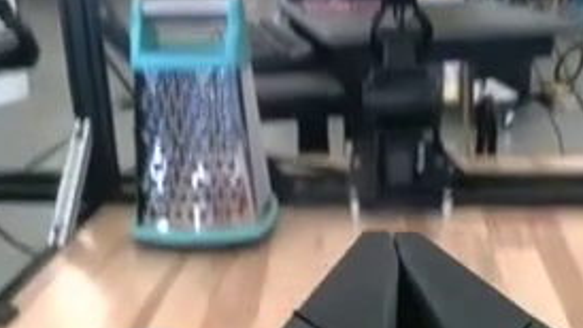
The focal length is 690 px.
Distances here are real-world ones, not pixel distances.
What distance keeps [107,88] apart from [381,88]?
0.32 m

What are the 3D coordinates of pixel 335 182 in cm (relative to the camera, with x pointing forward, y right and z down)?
(83.6, 5.4, 2.1)

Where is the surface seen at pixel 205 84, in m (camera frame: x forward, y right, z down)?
(0.682, -0.083, -0.079)

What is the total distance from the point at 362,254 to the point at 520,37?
1121 mm

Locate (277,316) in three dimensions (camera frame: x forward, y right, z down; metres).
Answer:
(0.602, -0.011, 0.130)

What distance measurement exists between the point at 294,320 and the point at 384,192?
0.74m

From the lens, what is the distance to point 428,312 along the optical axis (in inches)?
2.99

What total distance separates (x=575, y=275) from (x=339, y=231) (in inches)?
9.77

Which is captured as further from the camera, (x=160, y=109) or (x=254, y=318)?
(x=160, y=109)

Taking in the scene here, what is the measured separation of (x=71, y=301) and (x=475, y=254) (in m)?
0.39

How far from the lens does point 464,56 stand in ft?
3.68

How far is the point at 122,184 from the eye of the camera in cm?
86.3

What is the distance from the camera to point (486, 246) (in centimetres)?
70.2

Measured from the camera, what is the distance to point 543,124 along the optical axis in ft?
12.18

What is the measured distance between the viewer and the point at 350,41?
112.4cm

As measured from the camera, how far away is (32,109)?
13.444 feet

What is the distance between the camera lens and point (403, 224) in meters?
0.76

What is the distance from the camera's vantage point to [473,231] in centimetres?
73.6

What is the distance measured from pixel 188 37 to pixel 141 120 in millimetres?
100
